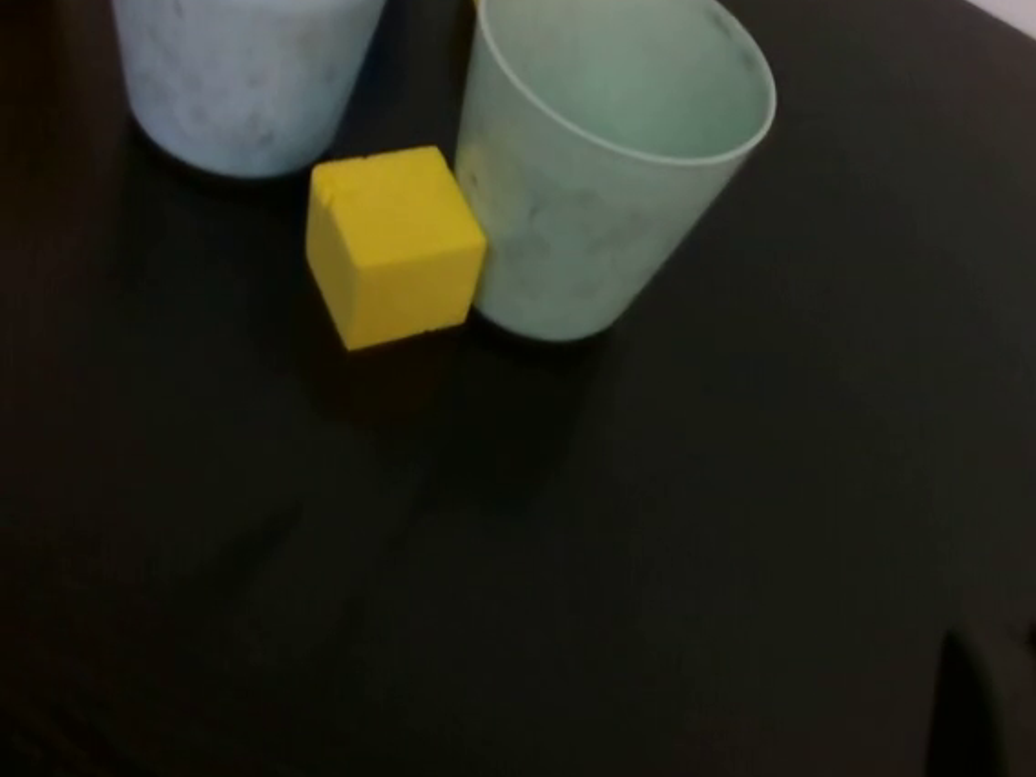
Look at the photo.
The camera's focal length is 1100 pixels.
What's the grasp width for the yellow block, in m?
0.051 metres
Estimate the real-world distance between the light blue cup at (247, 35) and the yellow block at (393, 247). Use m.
0.066 metres
